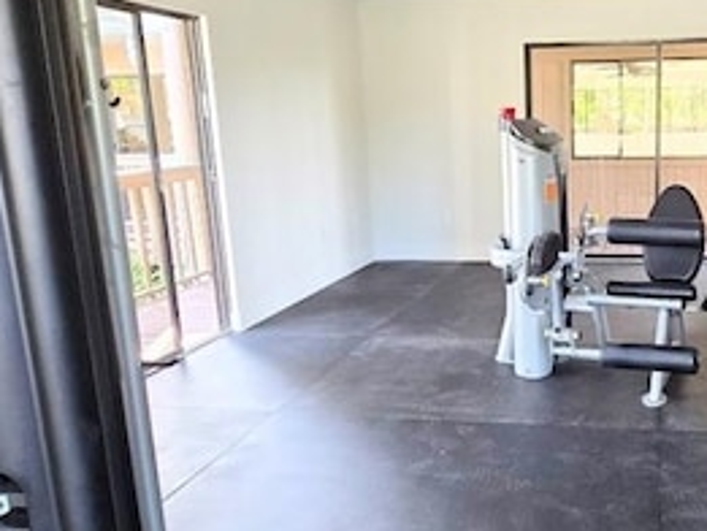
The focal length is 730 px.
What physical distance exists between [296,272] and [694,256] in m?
3.09

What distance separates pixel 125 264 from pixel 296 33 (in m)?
4.33

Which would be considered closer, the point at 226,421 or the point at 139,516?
the point at 139,516

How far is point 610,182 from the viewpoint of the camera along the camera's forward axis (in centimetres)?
645

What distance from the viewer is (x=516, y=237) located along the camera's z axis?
350 cm

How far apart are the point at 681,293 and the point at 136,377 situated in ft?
8.37

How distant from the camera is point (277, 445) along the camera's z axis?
125 inches

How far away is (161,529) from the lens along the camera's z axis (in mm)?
1576

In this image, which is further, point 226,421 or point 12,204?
point 226,421

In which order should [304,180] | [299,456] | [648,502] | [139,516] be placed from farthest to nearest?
[304,180] → [299,456] → [648,502] → [139,516]

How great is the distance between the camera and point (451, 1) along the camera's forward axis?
6176 millimetres

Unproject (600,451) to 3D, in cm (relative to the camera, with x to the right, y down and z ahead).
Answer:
(99, 75, 274)

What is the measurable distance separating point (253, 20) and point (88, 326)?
398 centimetres

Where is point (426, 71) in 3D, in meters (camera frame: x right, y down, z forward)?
(0.70, -1.68, 6.37)

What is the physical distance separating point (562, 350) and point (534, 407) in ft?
1.39

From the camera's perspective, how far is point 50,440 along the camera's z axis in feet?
4.40

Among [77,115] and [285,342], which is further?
[285,342]

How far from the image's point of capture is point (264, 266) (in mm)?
5115

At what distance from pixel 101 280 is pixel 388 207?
5.42m

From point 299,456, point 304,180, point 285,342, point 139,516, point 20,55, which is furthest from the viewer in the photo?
point 304,180

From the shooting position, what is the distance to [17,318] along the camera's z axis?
1298mm

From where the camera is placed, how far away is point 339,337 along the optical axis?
4.61 meters

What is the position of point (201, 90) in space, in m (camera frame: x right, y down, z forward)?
(-0.80, -1.02, 4.63)
